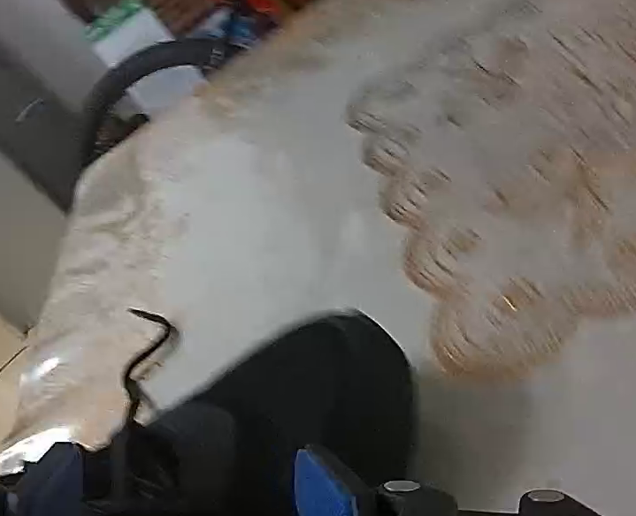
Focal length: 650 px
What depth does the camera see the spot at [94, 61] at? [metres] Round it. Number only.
2.16
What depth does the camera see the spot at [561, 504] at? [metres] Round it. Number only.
0.09
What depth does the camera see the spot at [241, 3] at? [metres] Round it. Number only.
1.47
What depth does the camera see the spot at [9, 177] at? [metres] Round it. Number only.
1.82
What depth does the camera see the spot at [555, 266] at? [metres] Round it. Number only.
0.26
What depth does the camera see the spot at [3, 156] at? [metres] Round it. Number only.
1.78
